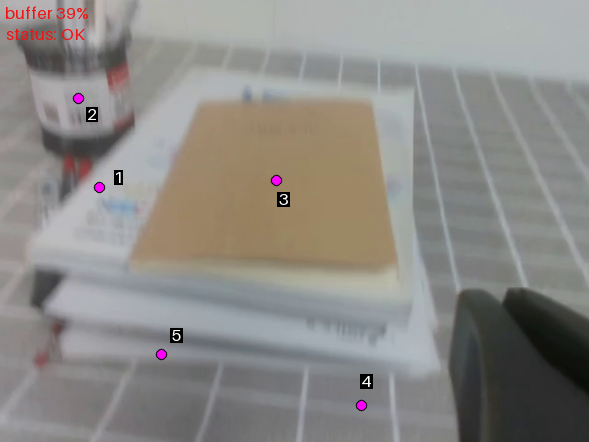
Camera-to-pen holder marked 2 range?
From where the picture was taken, the pen holder marked 2 is about 454 mm away.

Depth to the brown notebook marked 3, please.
The camera is separated from the brown notebook marked 3 by 346 mm.

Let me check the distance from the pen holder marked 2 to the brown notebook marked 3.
As the crow flies, the pen holder marked 2 to the brown notebook marked 3 is 209 mm.

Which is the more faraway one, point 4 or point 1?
Ranking point 4 and point 1 by depth, the farther comes out as point 1.

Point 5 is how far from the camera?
Measured from the camera, point 5 is 317 mm away.

